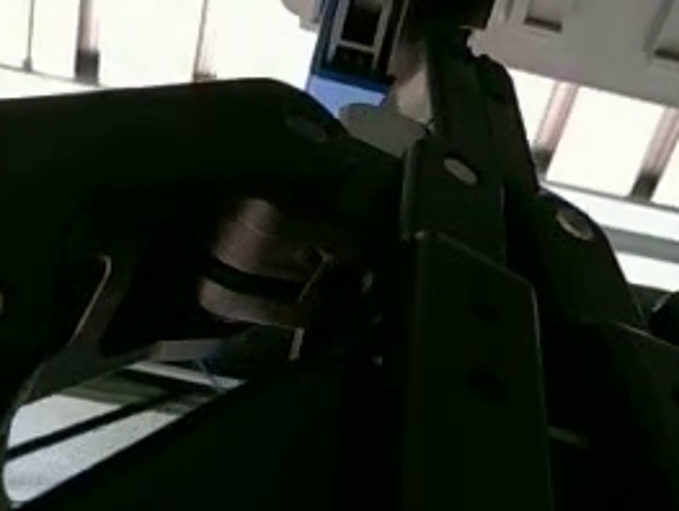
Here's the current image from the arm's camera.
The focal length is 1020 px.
In this image, the depth of the spot at pixel (677,16) is roughly 304mm.
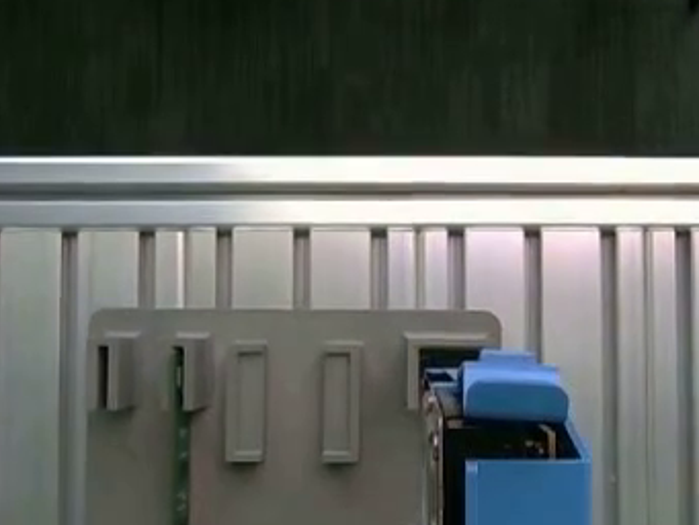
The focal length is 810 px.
In this image, the depth of the spot at pixel (175,327) is roughly 413mm.
